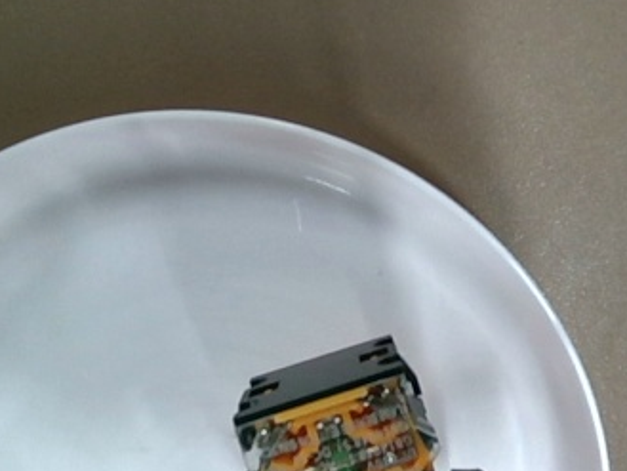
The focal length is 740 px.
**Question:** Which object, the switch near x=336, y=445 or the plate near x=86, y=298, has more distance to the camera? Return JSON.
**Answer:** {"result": "plate"}

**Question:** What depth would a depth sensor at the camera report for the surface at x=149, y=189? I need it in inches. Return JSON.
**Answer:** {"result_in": 6.9}

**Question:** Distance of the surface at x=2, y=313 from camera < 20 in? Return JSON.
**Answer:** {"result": true}

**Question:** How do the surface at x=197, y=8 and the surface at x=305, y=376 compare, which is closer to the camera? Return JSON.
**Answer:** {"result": "surface at x=305, y=376"}

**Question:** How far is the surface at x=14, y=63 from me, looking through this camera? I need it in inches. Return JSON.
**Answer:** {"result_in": 7.1}

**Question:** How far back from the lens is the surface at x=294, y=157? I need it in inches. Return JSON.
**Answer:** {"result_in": 6.5}

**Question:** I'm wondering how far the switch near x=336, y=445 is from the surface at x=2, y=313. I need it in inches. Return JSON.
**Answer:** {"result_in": 3.6}

